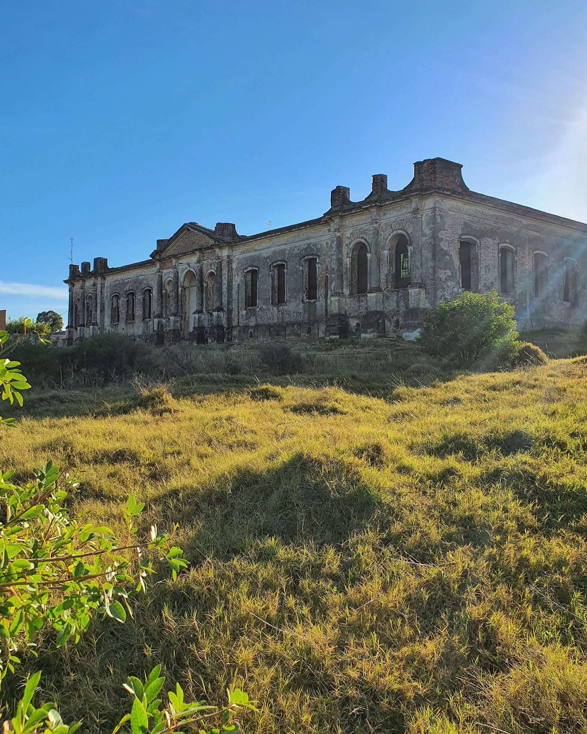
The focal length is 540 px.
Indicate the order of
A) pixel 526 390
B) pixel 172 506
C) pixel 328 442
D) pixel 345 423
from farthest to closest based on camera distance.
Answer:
pixel 526 390, pixel 345 423, pixel 328 442, pixel 172 506

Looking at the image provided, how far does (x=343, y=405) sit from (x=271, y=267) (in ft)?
57.3

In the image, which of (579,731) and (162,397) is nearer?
(579,731)

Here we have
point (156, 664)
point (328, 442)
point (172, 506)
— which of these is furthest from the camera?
point (328, 442)

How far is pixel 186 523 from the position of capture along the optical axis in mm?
4537

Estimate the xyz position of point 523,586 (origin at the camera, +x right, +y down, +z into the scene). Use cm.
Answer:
(151, 144, 356)

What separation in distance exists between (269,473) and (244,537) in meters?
1.12

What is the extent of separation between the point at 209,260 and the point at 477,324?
17935 mm

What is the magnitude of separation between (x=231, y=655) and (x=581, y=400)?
248 inches

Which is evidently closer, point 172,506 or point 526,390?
point 172,506

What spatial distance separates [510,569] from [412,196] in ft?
56.5

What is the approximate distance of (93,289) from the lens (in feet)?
120

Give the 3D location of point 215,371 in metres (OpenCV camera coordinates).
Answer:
(-2.03, 0.12, 13.94)

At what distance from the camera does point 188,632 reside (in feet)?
10.6

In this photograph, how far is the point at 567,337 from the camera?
62.7ft

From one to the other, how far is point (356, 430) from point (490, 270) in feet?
53.2

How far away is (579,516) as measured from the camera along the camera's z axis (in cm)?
440

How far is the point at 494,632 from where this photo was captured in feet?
10.4

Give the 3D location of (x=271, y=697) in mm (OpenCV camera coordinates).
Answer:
(-111, 1683, 2766)

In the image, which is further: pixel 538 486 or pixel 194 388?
pixel 194 388

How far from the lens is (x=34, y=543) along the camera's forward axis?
1.93 metres

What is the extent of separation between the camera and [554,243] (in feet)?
77.2

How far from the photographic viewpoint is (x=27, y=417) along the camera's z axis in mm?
9173
